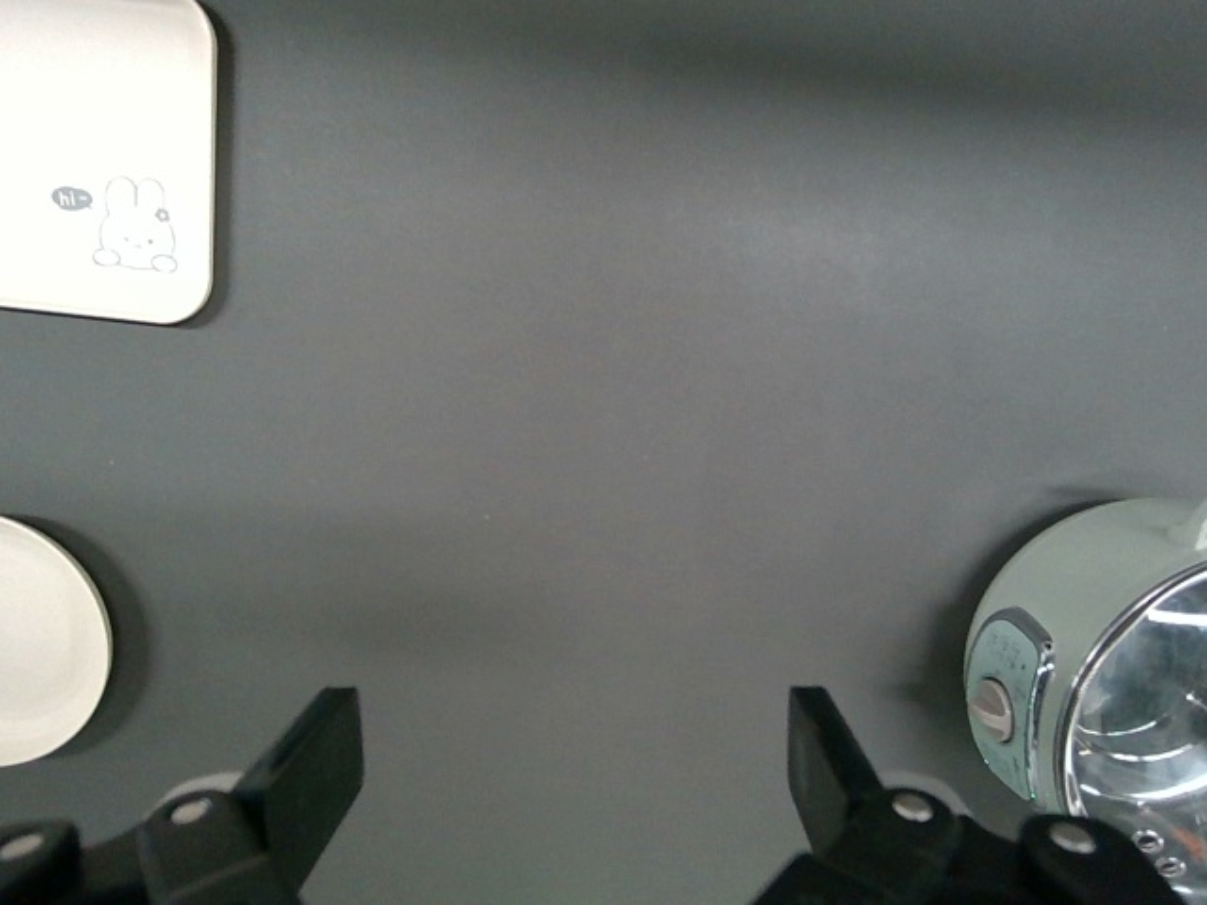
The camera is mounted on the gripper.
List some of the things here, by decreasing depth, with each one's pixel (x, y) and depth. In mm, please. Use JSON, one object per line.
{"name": "white round plate", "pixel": [55, 628], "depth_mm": 555}
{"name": "white rectangular tray", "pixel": [108, 106], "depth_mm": 499}

